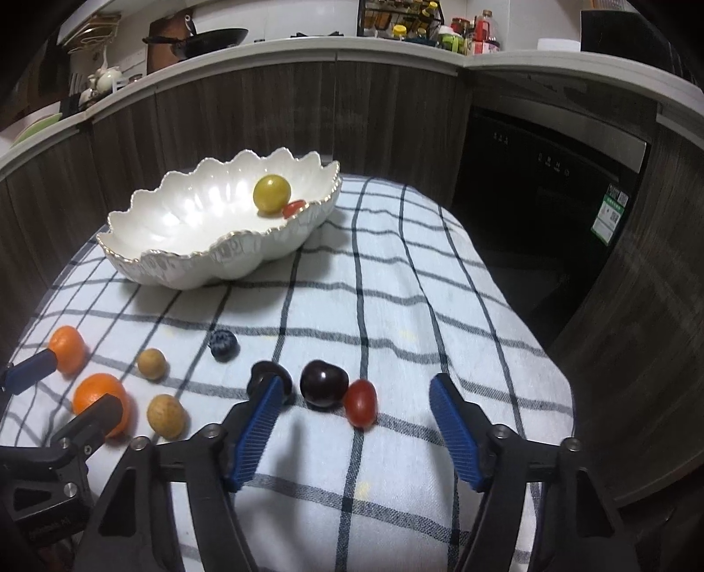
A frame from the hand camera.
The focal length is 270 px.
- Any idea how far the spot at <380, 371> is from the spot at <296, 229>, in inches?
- The distance is about 4.9in.
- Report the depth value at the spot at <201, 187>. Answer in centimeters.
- Estimated at 32.9cm.
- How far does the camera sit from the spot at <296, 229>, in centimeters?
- 20.4cm from the camera.
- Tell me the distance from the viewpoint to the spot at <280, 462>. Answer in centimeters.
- Estimated at 12.5cm.
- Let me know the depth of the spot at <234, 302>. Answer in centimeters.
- 21.5cm or so.
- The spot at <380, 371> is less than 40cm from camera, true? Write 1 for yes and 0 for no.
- 1
